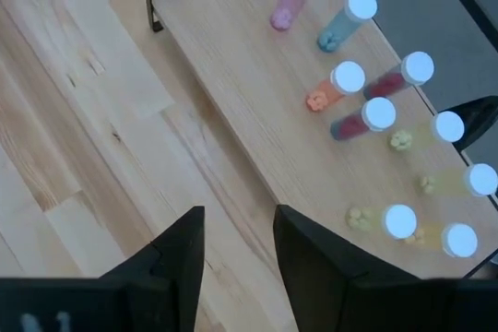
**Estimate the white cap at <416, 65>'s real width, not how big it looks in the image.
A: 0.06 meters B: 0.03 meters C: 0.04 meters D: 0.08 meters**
B

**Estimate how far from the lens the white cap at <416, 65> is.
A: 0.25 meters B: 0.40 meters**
A

